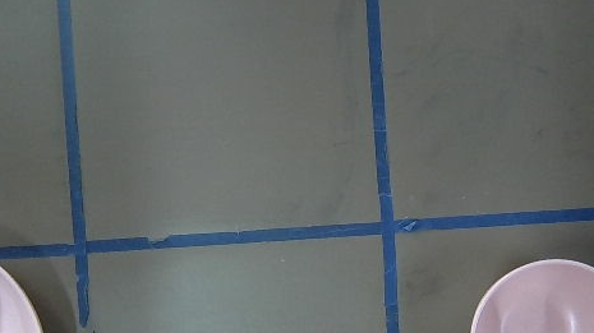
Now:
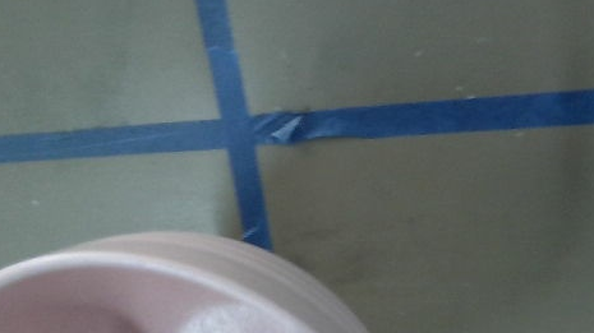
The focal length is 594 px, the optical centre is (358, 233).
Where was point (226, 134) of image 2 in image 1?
[382, 228]
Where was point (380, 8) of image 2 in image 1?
[449, 181]
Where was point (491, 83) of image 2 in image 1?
[490, 209]
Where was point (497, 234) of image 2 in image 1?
[494, 268]
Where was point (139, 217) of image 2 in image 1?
[335, 266]
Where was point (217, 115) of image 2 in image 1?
[380, 220]
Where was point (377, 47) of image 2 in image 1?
[448, 195]
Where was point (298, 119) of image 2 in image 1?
[415, 222]
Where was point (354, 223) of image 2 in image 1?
[435, 266]
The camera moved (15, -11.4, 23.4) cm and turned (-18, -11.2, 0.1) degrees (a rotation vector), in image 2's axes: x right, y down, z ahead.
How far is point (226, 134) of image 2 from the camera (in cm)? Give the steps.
In image 1: (382, 228)
Lens distortion: small
Corrected for the turn = (382, 228) rotated by (18, 11.2, -0.1) degrees = (506, 31)
Disparity in x = 506 − 226 = 280 px
Pixels from centre = 506 − 358 = 148 px
Depth = (focal length × move right − pixels from centre × move ahead) ÷ disparity = (594 × 15 − 148 × 23.4) ÷ 280 = (8910 − 3463.2) ÷ 280 = 5446.8 ÷ 280 = 19.5 cm
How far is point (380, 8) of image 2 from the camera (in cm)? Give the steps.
In image 1: (449, 181)
Lens distortion: small
Corrected for the turn = (449, 181) rotated by (18, 11.2, -0.1) degrees = (587, -29)
Disparity in x = 587 − 380 = 207 px
Pixels from centre = 587 − 358 = 229 px
Depth = (focal length × move right − pixels from centre × move ahead) ÷ disparity = (594 × 15 − 229 × 23.4) ÷ 207 = (8910 − 5358.6) ÷ 207 = 3551.4 ÷ 207 = 17.2 cm
